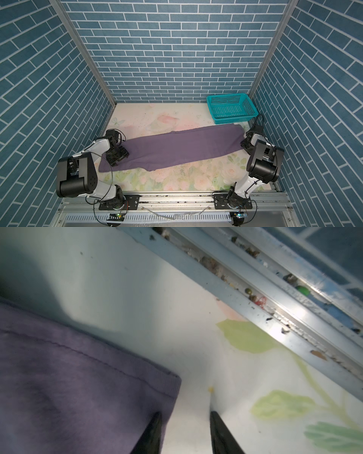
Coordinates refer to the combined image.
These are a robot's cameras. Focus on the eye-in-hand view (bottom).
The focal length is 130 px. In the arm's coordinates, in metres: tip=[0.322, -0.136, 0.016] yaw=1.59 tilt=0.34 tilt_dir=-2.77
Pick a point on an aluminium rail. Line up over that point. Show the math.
Aluminium rail: at (274, 305)
Going straight down, the gripper lands at: (184, 408)
Error right in the image ≈ 0.071 m
Error up in the image ≈ 0.078 m
Image right, in the arm's axes = (cos(yaw), sin(yaw)) = (cos(1.59), sin(1.59)) = (-0.019, 1.000)
Image up, in the arm's axes = (-sin(yaw), cos(yaw)) = (-1.000, -0.019)
Move = error right × image right + error up × image up = 0.071 × (-0.019, 1.000) + 0.078 × (-1.000, -0.019) = (-0.079, 0.070) m
New position = tip + move = (0.322, -0.136) + (-0.079, 0.070) = (0.243, -0.066) m
Distance to move = √((-0.079)² + 0.070²) = 0.106 m
Lined up to begin with (within 0.02 m)? 0.106 ≥ 0.02, so no
